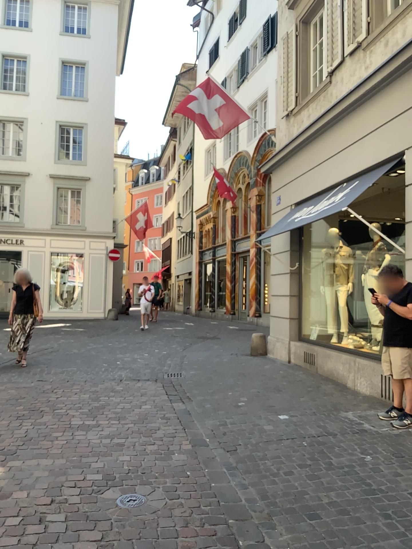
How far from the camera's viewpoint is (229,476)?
10.8 feet

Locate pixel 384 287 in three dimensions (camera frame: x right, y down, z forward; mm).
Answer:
(1768, 144, 4605)

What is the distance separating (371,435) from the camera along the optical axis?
4082 mm

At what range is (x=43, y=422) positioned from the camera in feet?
14.1

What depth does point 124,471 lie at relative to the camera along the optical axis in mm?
3266

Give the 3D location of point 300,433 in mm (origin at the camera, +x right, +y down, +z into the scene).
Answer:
(844, 1448, 4168)

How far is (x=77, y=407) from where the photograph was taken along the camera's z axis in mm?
4832

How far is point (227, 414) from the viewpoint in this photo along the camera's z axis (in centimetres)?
479

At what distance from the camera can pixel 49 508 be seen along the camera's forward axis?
2.72 metres

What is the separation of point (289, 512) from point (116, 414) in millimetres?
2342

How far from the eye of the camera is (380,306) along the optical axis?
4.72 m

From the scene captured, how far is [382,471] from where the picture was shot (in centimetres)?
334

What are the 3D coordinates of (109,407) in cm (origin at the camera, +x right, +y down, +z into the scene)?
(-103, 142, 488)

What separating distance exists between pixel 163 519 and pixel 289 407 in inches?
102
